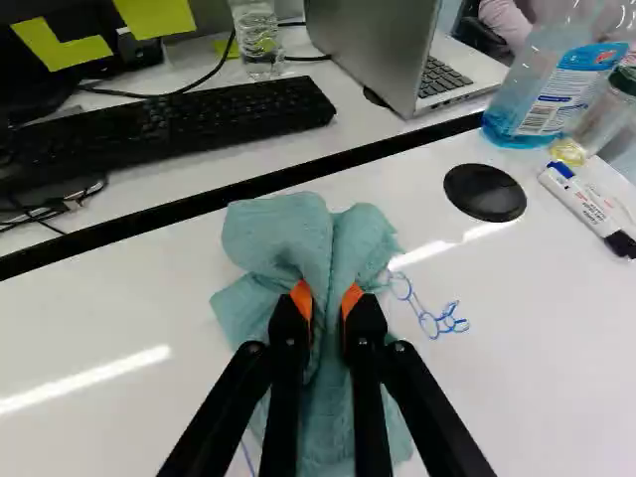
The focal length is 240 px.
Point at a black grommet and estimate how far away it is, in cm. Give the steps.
Location: (484, 192)
Edges: (446, 173), (523, 211)
Size in pixels = √((523 - 446)² + (211 - 173)²) = 86 px
Physical size ≈ 9.2 cm
Distance = focal length × physical size / size in pixels = 240 × 9.2 / 86 = 25.7 cm
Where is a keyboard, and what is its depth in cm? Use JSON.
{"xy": [170, 130], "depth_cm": 27.7}
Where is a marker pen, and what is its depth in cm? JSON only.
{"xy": [588, 209], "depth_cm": 24.2}
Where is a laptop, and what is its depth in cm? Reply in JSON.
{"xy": [383, 51], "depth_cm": 30.4}
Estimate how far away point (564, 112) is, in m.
0.264
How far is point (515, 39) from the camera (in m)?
0.750
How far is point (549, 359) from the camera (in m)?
0.185
